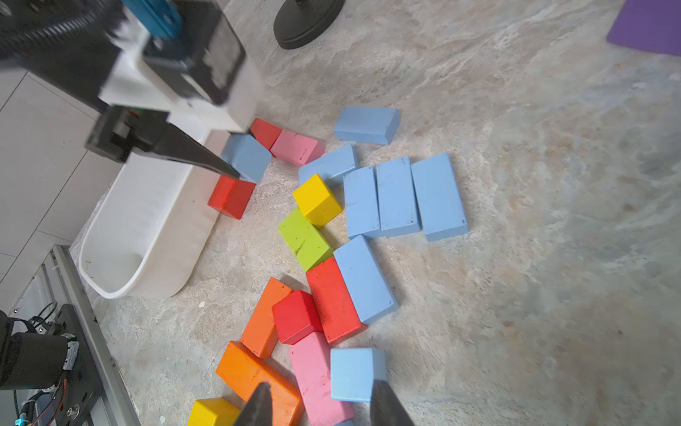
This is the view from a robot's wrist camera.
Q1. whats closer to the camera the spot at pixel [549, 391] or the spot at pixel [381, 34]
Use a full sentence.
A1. Of the spot at pixel [549, 391] and the spot at pixel [381, 34], the camera is closer to the spot at pixel [549, 391].

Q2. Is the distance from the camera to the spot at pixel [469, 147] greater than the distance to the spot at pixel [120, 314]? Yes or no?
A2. No

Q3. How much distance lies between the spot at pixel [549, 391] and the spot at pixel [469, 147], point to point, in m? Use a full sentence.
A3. Going straight from the spot at pixel [549, 391] to the spot at pixel [469, 147] covers 0.166 metres.

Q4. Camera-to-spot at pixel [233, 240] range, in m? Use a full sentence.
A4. Along the camera's viewing axis, the spot at pixel [233, 240] is 0.315 metres out.

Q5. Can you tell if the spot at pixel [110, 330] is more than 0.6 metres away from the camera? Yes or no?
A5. No

